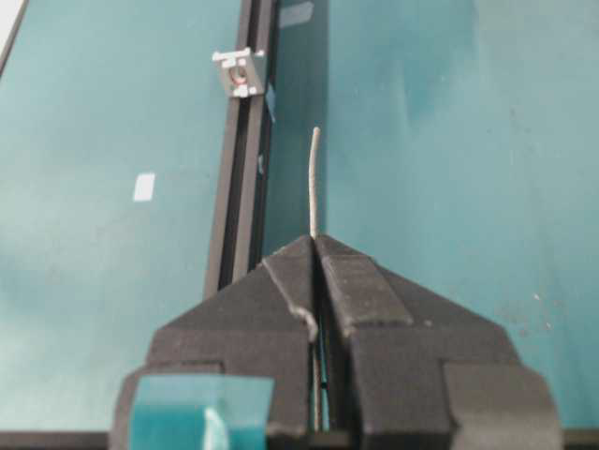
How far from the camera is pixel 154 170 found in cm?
35.4

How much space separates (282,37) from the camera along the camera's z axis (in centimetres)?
39.1

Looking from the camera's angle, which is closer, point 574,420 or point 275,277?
point 275,277

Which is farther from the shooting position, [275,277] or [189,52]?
[189,52]

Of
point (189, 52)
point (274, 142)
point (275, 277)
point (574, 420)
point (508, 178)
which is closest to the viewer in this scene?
point (275, 277)

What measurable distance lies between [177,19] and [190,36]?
0.074 feet

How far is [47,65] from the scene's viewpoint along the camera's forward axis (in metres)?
0.422

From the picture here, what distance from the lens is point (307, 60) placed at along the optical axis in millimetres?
376

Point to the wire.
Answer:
(313,178)

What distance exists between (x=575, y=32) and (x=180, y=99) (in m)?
0.235

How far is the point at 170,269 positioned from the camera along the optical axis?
317 millimetres

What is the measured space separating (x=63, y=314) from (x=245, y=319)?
255 mm

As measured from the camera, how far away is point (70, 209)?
0.351 m

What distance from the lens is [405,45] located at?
0.364 meters

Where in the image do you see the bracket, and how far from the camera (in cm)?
(239,74), 30.7 cm

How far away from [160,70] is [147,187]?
3.65 inches

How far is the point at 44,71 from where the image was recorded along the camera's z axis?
0.419m

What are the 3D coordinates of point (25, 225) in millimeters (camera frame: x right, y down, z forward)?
(-156, -5, 351)

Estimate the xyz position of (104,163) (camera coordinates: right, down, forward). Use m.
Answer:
(-0.115, -0.042, 0.364)
